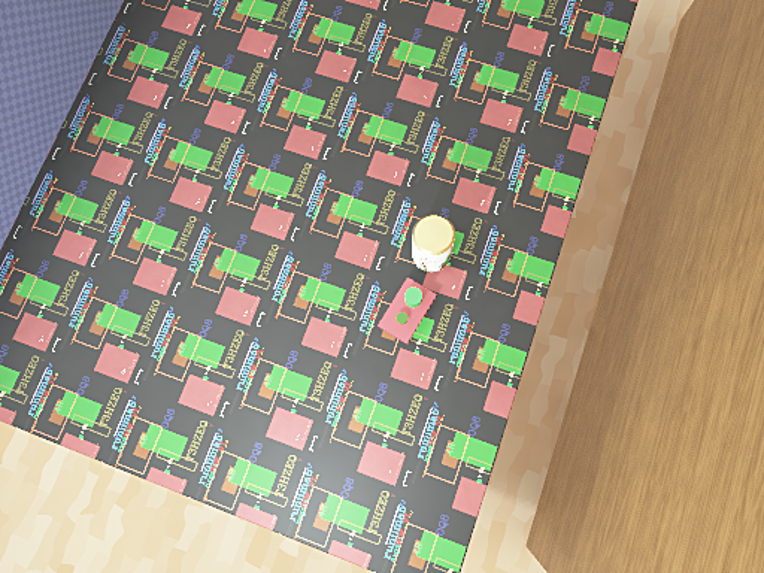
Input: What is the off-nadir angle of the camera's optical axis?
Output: 12 degrees
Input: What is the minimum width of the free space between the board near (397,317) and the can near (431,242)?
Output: 2.7 cm
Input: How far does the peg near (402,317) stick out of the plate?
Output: 1.1 cm
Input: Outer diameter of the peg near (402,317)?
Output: 1.9 cm
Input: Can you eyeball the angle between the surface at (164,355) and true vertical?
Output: 90 degrees
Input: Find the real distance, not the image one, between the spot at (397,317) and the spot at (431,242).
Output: 14.8 cm
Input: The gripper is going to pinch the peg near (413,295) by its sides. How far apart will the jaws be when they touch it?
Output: 2.9 cm
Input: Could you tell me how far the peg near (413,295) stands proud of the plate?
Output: 3.3 cm
